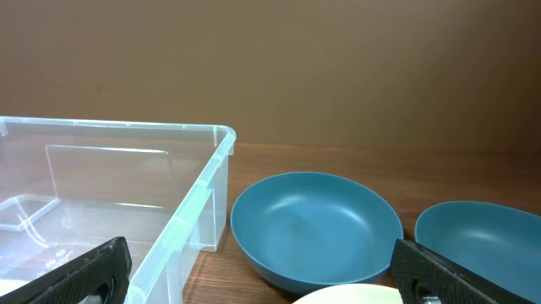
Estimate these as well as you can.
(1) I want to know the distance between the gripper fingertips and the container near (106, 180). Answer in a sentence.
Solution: The gap is 15.4 in.
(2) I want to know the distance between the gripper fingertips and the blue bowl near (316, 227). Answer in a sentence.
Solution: The gap is 11.8 in.
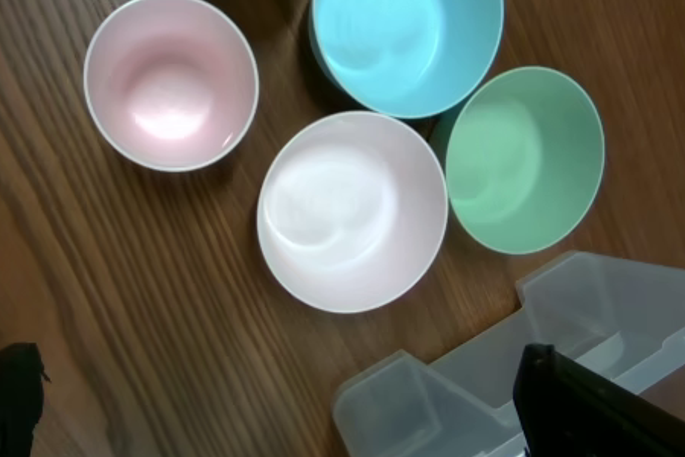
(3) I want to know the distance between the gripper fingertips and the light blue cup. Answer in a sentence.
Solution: The gap is 11.4 in.
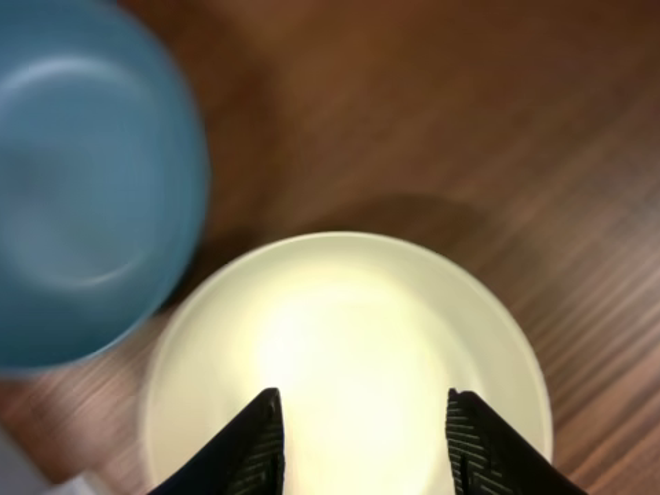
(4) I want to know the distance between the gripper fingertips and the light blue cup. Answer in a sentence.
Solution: The gap is 10.5 in.
